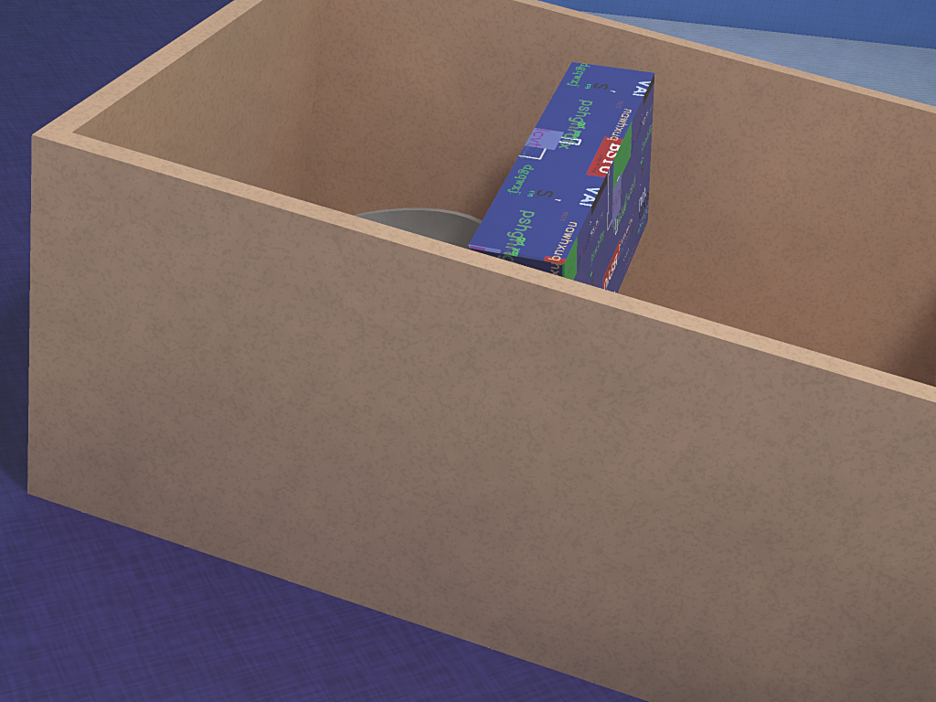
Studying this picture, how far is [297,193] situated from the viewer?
82.3 centimetres

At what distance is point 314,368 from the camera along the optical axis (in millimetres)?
529

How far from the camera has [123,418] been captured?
1.861 ft

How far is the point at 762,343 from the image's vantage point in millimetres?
480

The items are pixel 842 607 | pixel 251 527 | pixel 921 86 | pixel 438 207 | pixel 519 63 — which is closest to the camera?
pixel 842 607

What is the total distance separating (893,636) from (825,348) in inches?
11.60

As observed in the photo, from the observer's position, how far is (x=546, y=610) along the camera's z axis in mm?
556

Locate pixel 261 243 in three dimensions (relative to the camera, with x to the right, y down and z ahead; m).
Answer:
(-0.075, -0.039, 0.508)

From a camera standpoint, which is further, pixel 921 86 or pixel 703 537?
pixel 921 86

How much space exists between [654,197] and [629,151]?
0.105 meters

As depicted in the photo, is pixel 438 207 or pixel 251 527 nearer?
pixel 251 527

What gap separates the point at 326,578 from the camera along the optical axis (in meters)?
0.580

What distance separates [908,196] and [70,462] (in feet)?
1.453

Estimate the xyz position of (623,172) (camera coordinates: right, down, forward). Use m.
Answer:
(0.074, -0.085, 0.668)

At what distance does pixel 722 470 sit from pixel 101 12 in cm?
74.7

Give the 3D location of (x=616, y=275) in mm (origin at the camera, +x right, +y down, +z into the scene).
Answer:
(74, -38, 699)

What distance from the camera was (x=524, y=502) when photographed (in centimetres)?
53.3

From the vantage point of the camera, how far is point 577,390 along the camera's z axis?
50.3 cm

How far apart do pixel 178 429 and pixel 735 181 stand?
1.138ft

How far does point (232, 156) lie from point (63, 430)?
7.17 inches

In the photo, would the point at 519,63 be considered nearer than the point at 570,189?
No

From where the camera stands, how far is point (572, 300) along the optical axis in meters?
0.485

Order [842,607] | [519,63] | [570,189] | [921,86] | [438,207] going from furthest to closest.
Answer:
[921,86] > [438,207] > [519,63] > [570,189] > [842,607]
